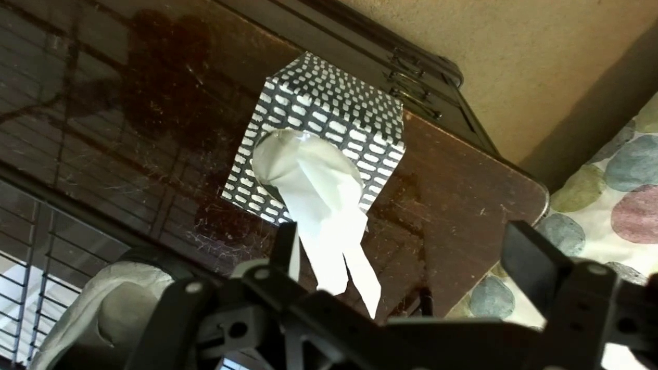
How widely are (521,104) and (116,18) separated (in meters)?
1.083

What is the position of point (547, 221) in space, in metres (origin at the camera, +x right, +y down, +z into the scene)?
(0.581, 0.098, 1.010)

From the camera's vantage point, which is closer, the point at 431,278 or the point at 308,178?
the point at 308,178

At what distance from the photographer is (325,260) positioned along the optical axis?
29.9 centimetres

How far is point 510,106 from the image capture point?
1.143 metres

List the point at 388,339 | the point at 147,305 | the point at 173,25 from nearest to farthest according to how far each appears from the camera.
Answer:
the point at 388,339, the point at 147,305, the point at 173,25

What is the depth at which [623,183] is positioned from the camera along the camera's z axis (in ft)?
2.883

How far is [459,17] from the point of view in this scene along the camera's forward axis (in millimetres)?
1057

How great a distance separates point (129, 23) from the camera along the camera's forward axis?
1.313 ft

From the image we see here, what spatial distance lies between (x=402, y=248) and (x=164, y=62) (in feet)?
1.132

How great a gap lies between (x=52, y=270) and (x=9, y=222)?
59 mm

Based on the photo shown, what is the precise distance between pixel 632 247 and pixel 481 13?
27.27 inches

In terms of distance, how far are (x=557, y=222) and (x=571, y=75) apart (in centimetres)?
42.8

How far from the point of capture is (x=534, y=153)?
1195mm

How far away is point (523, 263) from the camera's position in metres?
0.143

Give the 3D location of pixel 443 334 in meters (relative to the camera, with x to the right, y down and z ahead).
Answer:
(0.027, 0.036, 0.091)

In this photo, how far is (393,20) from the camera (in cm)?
108.6

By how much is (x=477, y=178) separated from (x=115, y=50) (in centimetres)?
41.6

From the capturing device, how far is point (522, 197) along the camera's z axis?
0.419 metres

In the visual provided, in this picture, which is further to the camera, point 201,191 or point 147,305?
point 201,191

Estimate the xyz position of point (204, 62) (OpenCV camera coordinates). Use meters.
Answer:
(-0.131, -0.130, 0.405)

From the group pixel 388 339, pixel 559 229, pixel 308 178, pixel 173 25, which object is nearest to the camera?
pixel 388 339
